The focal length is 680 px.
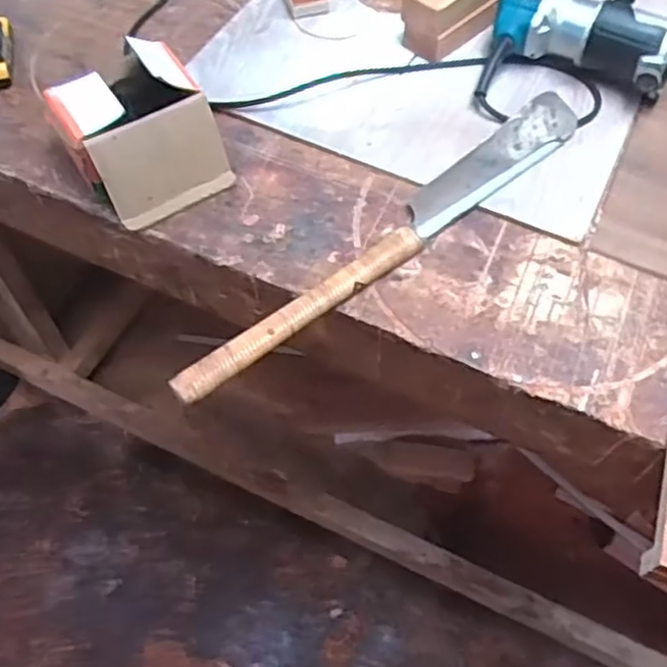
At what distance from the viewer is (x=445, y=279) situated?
63.0 centimetres

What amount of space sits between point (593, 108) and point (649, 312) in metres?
0.260

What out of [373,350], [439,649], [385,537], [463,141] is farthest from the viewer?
[439,649]

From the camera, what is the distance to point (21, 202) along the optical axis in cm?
72.3

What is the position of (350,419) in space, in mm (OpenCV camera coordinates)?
(34, 172, 1359)

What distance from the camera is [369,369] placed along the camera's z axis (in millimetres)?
665

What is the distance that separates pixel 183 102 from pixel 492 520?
100.6cm

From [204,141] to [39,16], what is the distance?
1.118 feet

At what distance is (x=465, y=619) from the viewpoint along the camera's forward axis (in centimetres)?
122.9

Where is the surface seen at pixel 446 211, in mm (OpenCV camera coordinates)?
(110, -119, 663)

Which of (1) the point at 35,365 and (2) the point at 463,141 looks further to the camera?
(1) the point at 35,365

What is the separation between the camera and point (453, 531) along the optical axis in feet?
4.375

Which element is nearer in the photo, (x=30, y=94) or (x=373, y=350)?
(x=373, y=350)

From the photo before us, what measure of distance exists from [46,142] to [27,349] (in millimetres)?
580

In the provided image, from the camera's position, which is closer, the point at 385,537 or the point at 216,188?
the point at 216,188

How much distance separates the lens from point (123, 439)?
135.0cm

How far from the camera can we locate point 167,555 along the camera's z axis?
126.9cm

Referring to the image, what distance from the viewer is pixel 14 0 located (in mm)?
844

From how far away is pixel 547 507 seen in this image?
1313 millimetres

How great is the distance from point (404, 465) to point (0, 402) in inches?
32.29

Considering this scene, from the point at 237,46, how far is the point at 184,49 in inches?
2.47

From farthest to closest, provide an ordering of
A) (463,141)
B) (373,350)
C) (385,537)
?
(385,537) > (463,141) > (373,350)

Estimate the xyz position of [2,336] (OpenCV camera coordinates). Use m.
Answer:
(-0.593, 0.005, 1.220)
